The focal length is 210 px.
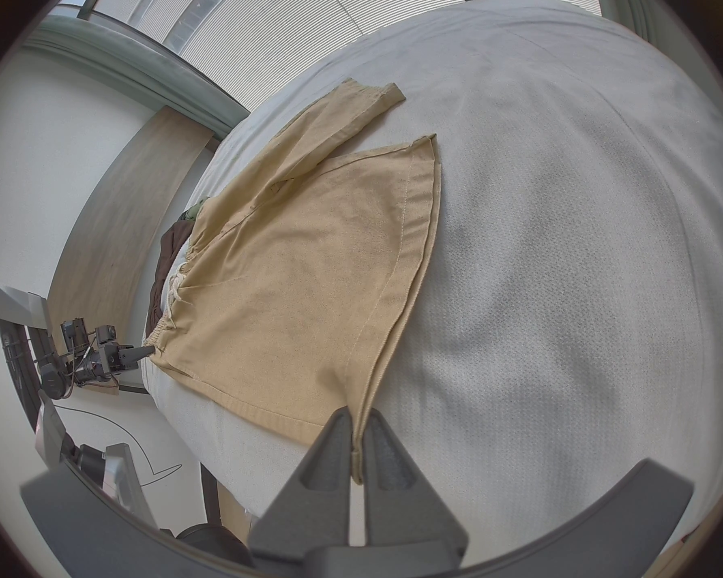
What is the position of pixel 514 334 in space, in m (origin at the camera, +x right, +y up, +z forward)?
(0.081, -0.023, 0.095)

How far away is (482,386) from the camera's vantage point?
0.095 m

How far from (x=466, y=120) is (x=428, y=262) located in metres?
0.144

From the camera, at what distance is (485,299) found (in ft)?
0.352

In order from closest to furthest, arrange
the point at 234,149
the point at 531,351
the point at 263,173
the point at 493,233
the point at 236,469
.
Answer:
the point at 531,351 < the point at 493,233 < the point at 236,469 < the point at 263,173 < the point at 234,149

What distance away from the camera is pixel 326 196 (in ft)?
0.641

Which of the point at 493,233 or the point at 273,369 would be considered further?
the point at 273,369

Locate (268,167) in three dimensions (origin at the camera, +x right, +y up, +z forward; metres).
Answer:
(-0.153, 0.203, 0.304)

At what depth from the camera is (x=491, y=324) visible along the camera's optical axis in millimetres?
102

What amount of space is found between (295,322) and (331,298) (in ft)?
0.128

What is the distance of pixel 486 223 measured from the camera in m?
0.118

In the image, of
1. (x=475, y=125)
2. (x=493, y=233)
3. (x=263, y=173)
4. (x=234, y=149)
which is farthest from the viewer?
(x=234, y=149)

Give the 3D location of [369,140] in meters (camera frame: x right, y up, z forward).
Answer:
(0.009, 0.165, 0.205)

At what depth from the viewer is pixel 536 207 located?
10.1 centimetres

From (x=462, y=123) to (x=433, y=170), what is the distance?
0.203 feet

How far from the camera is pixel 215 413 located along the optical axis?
20.9cm

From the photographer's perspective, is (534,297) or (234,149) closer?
(534,297)

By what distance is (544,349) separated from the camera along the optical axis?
8.4 cm

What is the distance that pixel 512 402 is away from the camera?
0.084 meters

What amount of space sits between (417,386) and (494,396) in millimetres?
43

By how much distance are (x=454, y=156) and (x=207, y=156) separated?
57.98 inches

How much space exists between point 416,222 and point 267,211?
195 millimetres
